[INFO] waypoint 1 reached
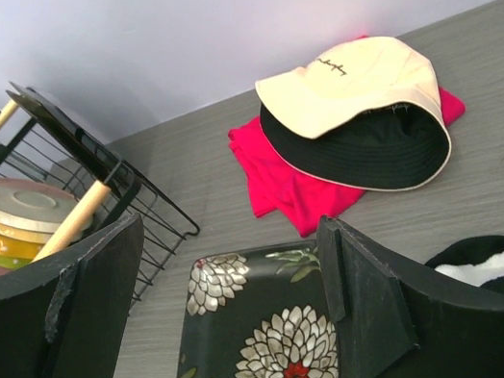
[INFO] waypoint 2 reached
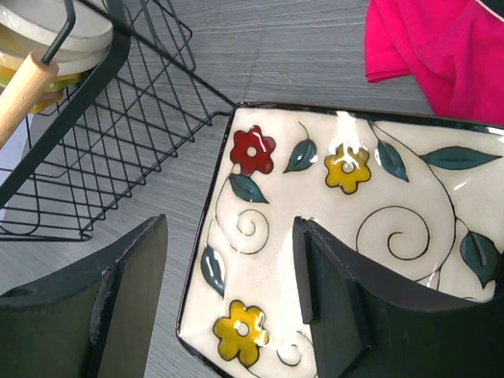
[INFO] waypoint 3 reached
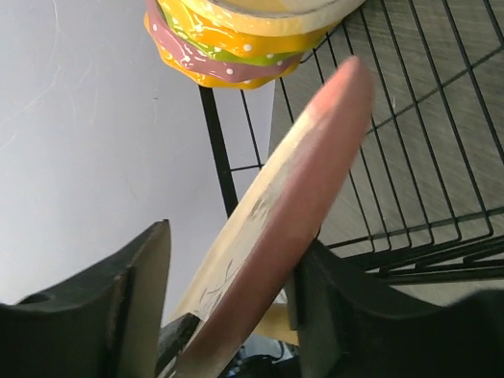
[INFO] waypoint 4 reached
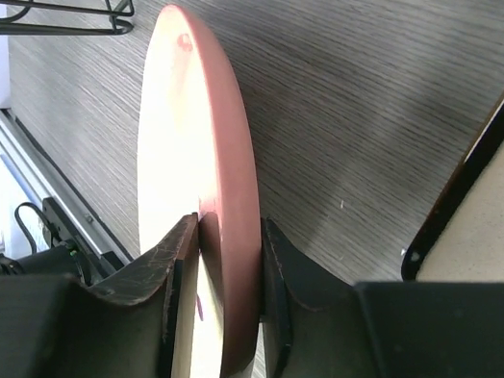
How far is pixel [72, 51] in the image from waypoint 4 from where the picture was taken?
approx. 338 millimetres
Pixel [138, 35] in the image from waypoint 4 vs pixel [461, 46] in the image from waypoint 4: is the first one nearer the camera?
no
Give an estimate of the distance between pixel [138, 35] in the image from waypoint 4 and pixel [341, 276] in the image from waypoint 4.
approx. 214 millimetres
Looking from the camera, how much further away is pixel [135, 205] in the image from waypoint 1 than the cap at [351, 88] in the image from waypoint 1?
approx. 176 millimetres
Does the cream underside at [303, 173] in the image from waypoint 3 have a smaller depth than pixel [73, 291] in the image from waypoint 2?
no
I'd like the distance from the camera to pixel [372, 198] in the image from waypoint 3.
approx. 403 millimetres
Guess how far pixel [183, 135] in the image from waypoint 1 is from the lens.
approx. 699 millimetres
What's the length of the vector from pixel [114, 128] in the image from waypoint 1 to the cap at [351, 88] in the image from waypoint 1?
approx. 512 millimetres
